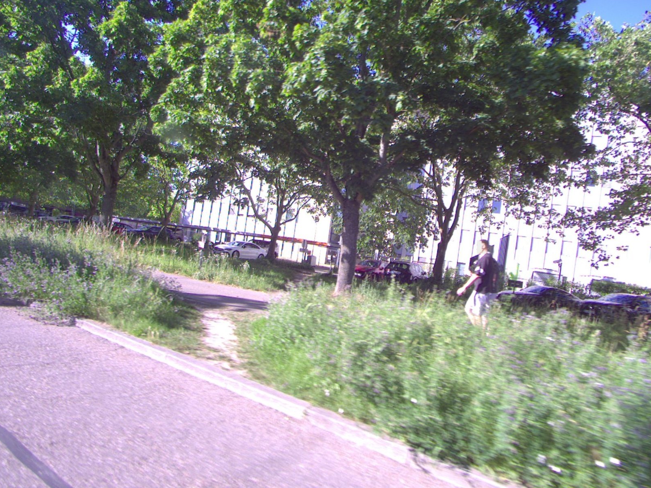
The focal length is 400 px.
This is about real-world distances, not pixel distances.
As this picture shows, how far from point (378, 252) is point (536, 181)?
24.4m

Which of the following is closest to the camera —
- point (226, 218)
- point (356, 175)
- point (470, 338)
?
point (470, 338)

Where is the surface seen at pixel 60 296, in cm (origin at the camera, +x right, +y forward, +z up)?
(-366, 578, -70)

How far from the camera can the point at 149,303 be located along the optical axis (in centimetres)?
607

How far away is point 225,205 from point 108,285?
6467cm

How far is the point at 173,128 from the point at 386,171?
5478 millimetres

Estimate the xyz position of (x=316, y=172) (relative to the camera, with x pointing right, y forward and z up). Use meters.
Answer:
(-0.26, 12.61, 2.15)

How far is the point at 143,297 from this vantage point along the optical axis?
6051 millimetres

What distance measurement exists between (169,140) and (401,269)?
14.6 metres

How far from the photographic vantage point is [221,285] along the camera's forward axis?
1191cm

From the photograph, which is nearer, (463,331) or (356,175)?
(463,331)

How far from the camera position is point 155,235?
32216mm

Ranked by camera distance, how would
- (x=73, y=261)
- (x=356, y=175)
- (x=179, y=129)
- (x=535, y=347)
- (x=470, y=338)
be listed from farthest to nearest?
(x=356, y=175)
(x=179, y=129)
(x=73, y=261)
(x=470, y=338)
(x=535, y=347)

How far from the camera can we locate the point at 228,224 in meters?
68.5

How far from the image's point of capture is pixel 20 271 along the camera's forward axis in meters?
6.39

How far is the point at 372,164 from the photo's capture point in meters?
10.1

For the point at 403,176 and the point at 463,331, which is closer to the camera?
the point at 463,331

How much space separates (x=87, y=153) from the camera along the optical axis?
17460mm

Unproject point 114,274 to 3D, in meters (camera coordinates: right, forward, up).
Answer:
(-3.36, 6.60, -0.47)

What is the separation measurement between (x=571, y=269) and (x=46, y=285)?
2199 inches

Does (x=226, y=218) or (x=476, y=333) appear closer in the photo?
(x=476, y=333)

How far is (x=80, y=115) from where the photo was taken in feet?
42.7

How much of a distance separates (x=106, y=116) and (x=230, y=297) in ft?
28.7
